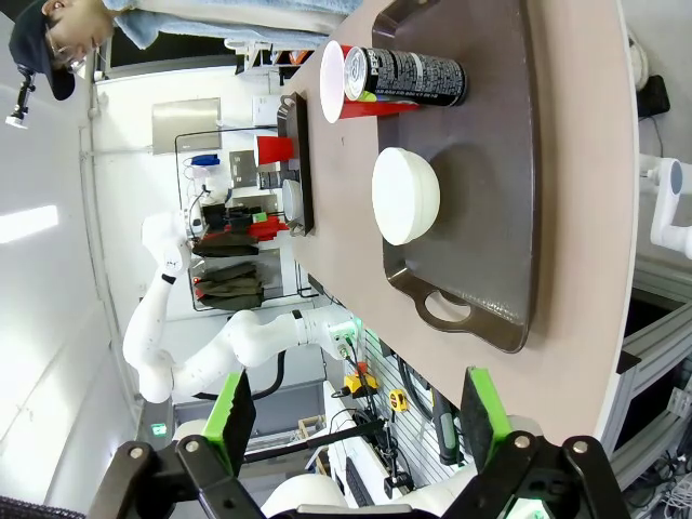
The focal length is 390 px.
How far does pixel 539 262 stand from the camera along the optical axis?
31.0 centimetres

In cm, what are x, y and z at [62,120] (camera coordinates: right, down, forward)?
(-278.7, -142.2, 286.2)

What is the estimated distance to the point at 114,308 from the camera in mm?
4140

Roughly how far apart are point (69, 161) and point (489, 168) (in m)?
4.161

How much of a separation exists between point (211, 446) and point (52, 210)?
381.2 cm

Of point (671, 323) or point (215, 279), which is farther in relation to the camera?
point (215, 279)

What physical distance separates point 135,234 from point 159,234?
3671 millimetres

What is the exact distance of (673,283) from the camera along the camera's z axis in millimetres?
757

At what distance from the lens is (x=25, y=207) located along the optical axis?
2.286 metres

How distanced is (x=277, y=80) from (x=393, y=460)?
4.243 m

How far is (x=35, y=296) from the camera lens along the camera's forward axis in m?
2.381

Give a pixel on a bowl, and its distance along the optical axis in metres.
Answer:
[406, 196], 0.407 metres

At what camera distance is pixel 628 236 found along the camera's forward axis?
0.735ft

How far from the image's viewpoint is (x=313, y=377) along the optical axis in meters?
5.279

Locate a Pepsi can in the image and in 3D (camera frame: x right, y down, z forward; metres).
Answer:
(406, 77), at (0.049, -0.173, 0.325)

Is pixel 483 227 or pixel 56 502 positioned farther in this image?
pixel 56 502

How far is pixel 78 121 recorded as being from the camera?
10.649 feet

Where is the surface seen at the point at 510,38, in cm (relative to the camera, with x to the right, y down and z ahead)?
(14.1, -20.4, 28.7)

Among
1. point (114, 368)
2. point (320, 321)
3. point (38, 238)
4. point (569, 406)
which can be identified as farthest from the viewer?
point (114, 368)
